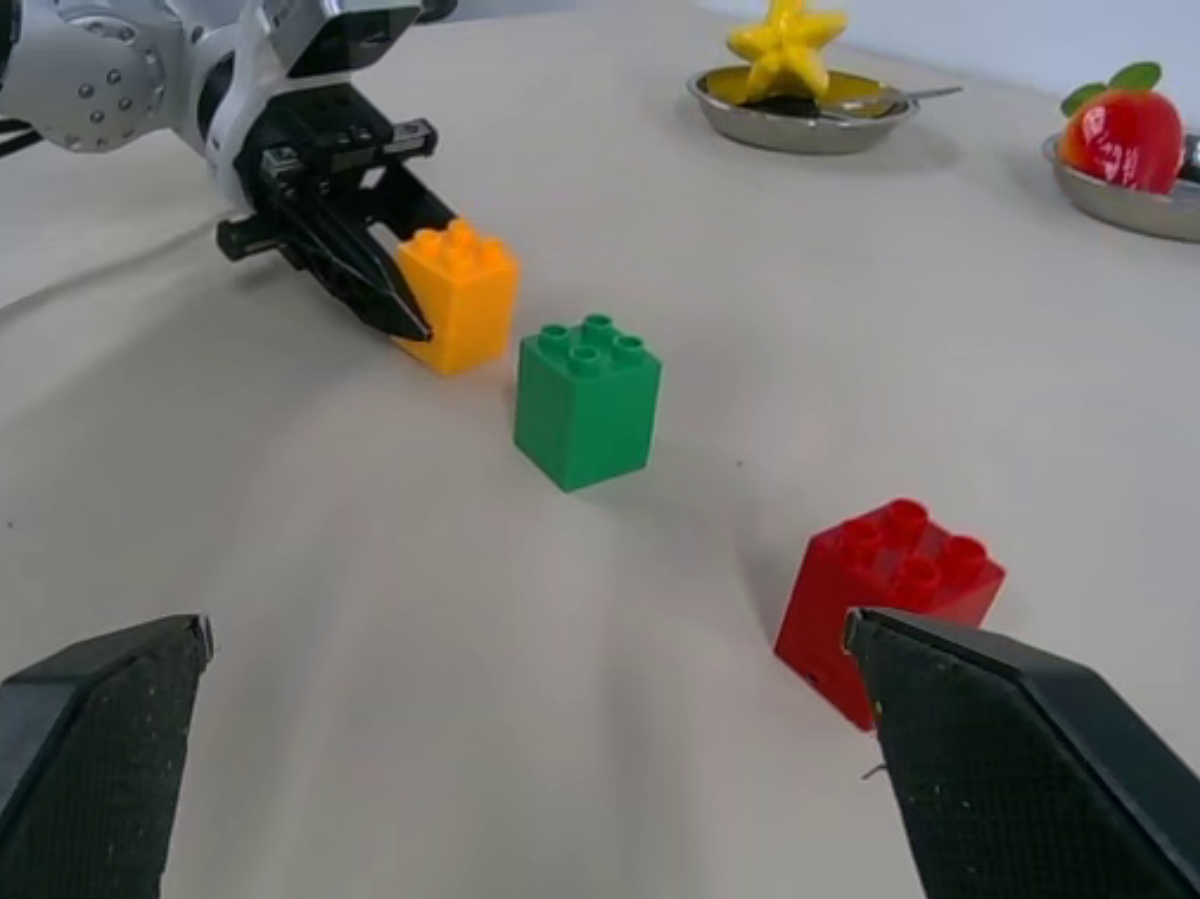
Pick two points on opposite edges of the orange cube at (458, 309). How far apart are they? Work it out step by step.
Actual size ≈ 5.3 cm
Opposite edges: (458, 219), (458, 371)
Apparent size = 371 - 219 = 152 px
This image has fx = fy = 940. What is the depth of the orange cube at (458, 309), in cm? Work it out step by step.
Depth = focal length · actual size / apparent size = 940 · 5.3 / 152 = 32.8 cm
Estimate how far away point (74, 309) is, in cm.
38.9
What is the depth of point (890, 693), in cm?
9.6
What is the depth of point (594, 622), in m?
0.25
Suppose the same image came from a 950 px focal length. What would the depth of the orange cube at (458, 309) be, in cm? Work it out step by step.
Depth = focal length · actual size / apparent size = 950 · 5.3 / 152 = 33.1 cm
